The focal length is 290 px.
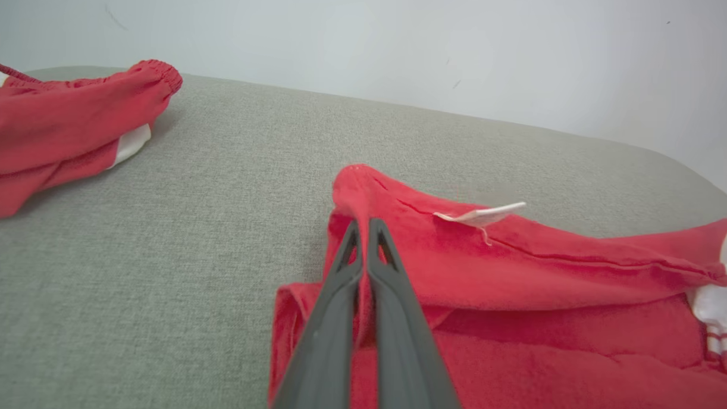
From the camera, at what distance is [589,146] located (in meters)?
0.417

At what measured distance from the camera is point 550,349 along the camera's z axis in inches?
5.55

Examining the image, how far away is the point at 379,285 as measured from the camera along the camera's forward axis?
0.075 meters

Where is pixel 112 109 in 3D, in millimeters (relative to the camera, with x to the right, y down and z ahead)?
(-145, -55, 159)

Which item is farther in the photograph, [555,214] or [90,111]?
[555,214]

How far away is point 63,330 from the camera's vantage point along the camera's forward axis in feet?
0.370

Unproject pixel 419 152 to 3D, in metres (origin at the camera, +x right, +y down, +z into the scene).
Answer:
(0.050, -0.047, 0.264)

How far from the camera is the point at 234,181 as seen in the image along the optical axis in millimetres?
187

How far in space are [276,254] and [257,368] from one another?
5.5 cm

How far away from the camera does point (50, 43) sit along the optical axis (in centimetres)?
39.2

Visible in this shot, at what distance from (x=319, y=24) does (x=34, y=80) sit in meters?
0.355

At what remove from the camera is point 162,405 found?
0.106 meters

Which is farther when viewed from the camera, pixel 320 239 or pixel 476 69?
pixel 476 69

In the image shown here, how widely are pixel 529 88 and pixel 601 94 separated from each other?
6.78 inches

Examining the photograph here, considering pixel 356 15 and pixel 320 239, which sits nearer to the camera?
pixel 320 239

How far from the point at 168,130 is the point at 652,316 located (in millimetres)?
350

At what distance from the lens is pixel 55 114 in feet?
0.441

